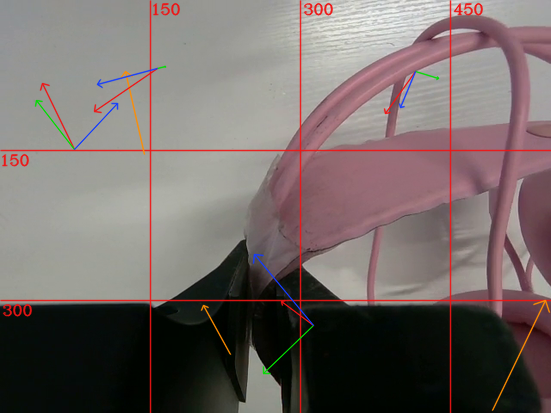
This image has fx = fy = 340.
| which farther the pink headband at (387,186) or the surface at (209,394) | the pink headband at (387,186) |
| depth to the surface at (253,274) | 108 millimetres |
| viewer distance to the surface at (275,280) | 99 millimetres |
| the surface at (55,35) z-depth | 227 millimetres |
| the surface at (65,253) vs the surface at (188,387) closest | the surface at (188,387) |
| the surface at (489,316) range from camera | 34 millimetres |
